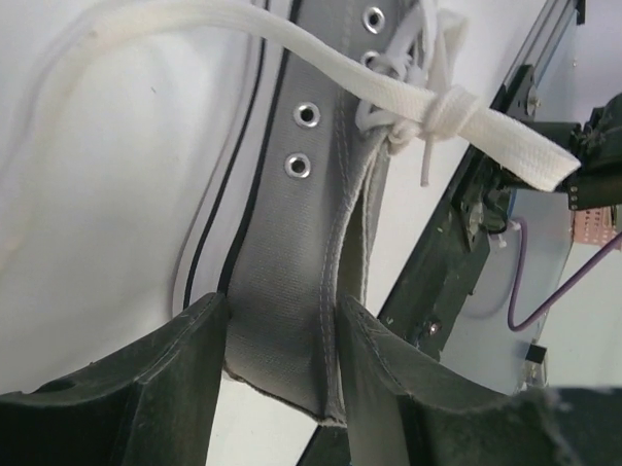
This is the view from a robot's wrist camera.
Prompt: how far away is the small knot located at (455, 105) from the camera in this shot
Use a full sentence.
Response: Looking through the camera, the small knot located at (455, 105) is about 0.129 meters away.

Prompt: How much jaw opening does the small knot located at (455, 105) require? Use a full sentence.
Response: The width of the small knot located at (455, 105) is 0.012 meters.

